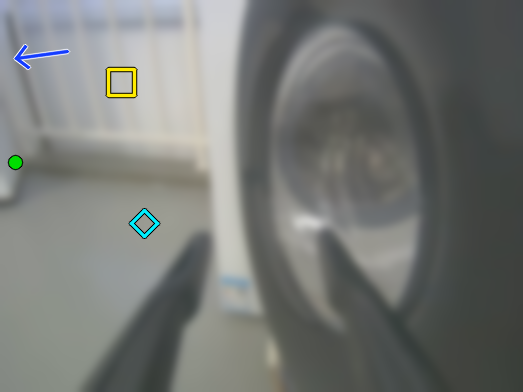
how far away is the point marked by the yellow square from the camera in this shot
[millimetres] around 1175 mm
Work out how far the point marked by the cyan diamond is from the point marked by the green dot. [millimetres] around 811 mm
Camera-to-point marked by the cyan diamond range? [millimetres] around 1046 mm
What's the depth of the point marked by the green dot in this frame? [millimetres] around 1282 mm
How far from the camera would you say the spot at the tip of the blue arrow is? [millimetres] around 1202 mm
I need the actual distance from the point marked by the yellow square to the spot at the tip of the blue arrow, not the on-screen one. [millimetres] around 530 mm
